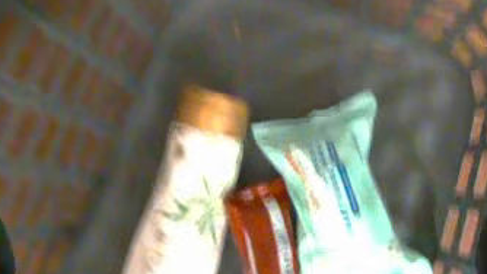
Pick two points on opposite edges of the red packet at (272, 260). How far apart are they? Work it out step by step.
True size ≈ 3.5 cm
Opposite edges: (242, 264), (297, 257)
Apparent size = √((297 − 242)² + (264 − 257)²) = 55 px
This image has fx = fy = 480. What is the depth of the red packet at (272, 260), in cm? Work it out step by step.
Depth = focal length × true size / apparent size = 480 × 3.5 / 55 = 30.5 cm
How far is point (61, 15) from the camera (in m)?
0.240
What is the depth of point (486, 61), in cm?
31.3
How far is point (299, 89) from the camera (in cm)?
35.2
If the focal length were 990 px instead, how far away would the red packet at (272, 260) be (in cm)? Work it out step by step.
Depth = focal length × true size / apparent size = 990 × 3.5 / 55 = 63.0 cm
